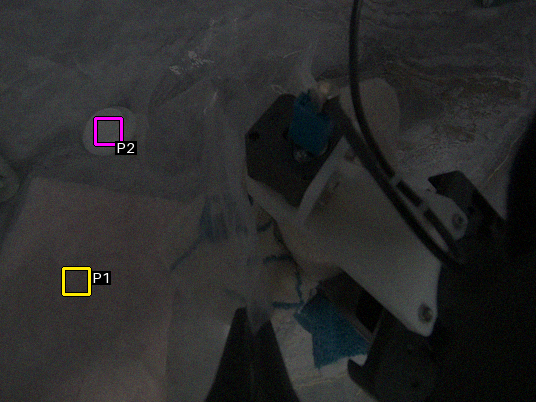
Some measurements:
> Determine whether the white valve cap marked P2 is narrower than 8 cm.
yes
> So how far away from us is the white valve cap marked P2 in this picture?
25.4 cm
